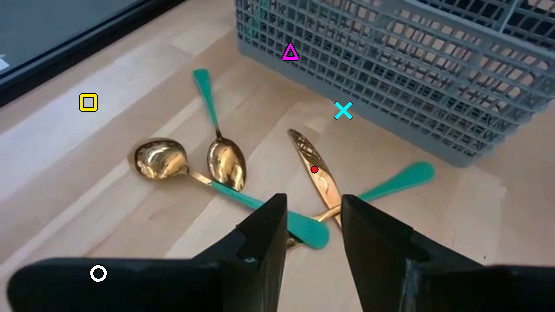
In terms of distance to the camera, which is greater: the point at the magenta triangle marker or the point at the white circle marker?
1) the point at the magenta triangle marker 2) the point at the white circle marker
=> 1) the point at the magenta triangle marker
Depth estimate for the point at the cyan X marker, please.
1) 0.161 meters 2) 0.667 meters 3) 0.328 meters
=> 3) 0.328 meters
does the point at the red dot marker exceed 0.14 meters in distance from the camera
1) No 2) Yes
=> 2) Yes
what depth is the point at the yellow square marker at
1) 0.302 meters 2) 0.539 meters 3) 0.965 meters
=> 1) 0.302 meters
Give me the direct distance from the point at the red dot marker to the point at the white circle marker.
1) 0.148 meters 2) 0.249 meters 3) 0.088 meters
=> 2) 0.249 meters
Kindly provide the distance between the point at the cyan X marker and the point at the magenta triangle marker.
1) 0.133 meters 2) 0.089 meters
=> 2) 0.089 meters
